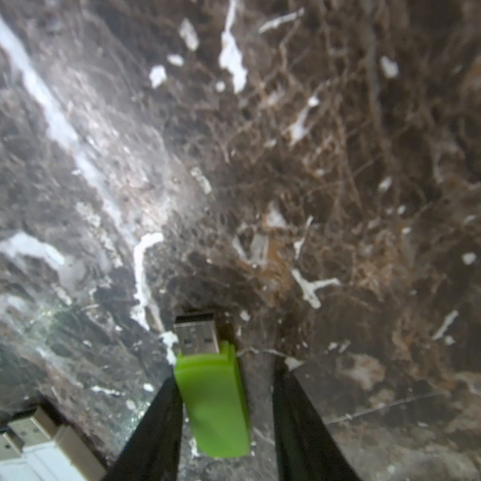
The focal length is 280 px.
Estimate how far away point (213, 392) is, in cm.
8.4
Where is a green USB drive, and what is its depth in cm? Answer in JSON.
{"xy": [214, 399], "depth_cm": 8.6}
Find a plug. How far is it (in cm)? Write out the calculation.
Pixel: (195, 332)
Edge pixels: (177, 335), (216, 331)
Apparent size = √((216 - 177)² + (335 - 331)²) = 39 px
Actual size ≈ 1.2 cm
Distance = focal length · actual size / apparent size = 280 · 1.2 / 39 = 8.6 cm
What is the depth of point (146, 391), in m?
0.101
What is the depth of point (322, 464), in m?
0.060
